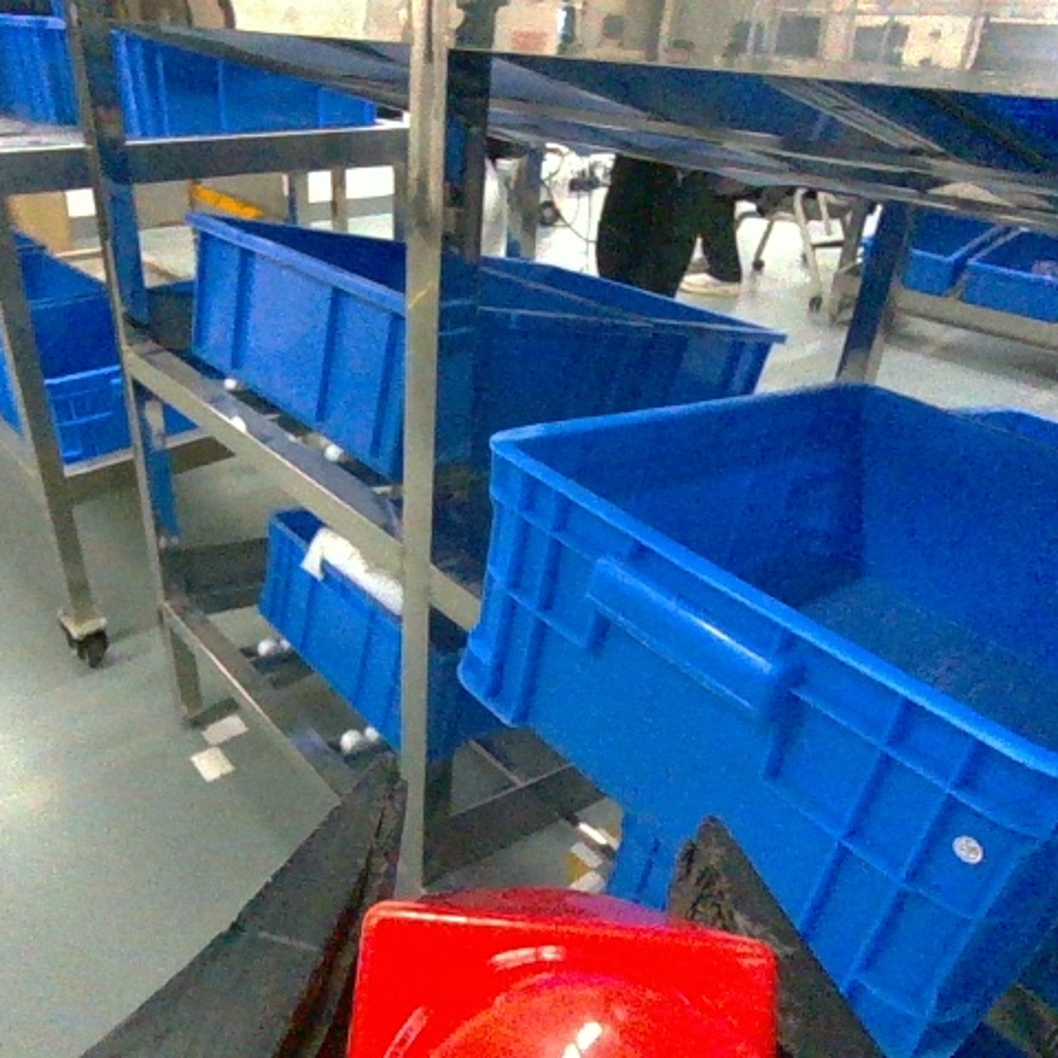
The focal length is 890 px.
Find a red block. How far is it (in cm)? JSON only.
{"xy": [563, 979], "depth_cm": 6.2}
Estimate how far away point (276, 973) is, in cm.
6.3
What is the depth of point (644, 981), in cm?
6.2
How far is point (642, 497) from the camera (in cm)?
59.8
